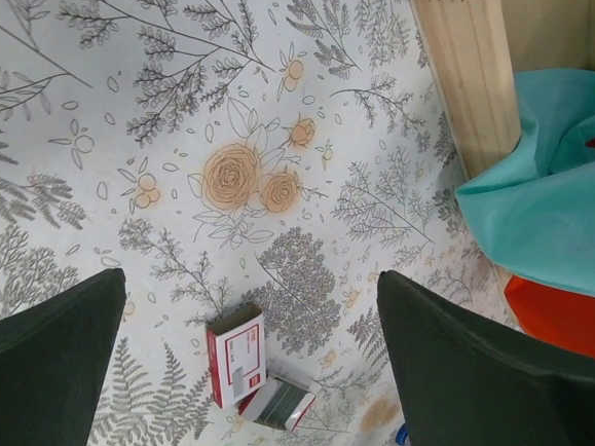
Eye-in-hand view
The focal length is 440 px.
Looking through the camera, the point at column 282, row 94 is about 25.4 centimeters away.
The depth of the point at column 385, row 35 is 29.4 centimeters.
Between the point at column 296, row 86 and the point at column 571, row 267, the nearer to the camera turns out to be the point at column 296, row 86.
